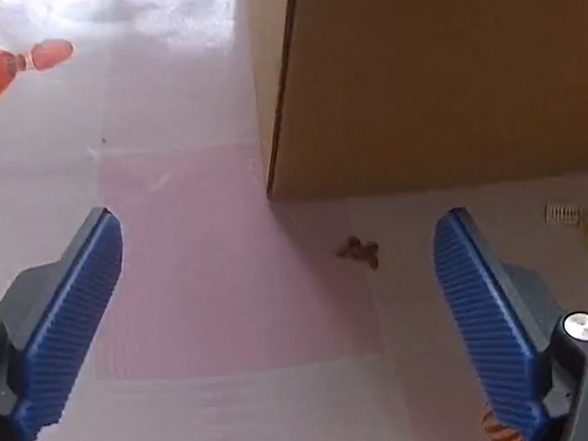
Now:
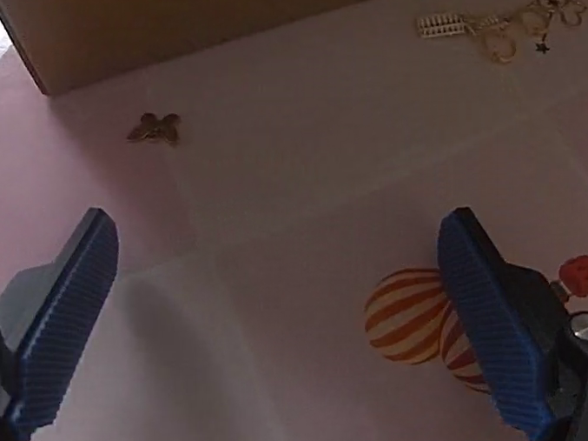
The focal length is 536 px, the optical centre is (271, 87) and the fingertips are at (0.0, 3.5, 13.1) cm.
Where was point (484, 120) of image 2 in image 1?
[576, 292]
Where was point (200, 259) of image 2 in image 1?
[383, 358]
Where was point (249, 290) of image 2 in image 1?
[413, 385]
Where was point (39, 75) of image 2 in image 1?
[273, 184]
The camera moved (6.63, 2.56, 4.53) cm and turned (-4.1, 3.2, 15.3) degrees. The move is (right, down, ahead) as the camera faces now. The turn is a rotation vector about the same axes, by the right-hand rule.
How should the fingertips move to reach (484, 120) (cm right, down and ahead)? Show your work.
Same point in image 1: (576, 292)
Lens distortion: too large to triangulate
Depth ≈ 14.0 cm
Right of the camera ≈ 5.9 cm
Down from the camera ≈ 0.9 cm
Offset = (right, down, depth) - fingertips = (5.9, 0.9, 14.0) - (0.0, 3.5, 13.1) = (5.9, -2.6, 0.9) cm
Between the fingers? no
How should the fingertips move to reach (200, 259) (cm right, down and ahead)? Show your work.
Same point in image 1: (383, 358)
Lens distortion: too large to triangulate
Depth ≈ 12.2 cm
Right of the camera ≈ -1.7 cm
Down from the camera ≈ 4.1 cm
Offset = (right, down, depth) - fingertips = (-1.7, 4.1, 12.2) - (0.0, 3.5, 13.1) = (-1.7, 0.6, -0.9) cm
Between the fingers? yes
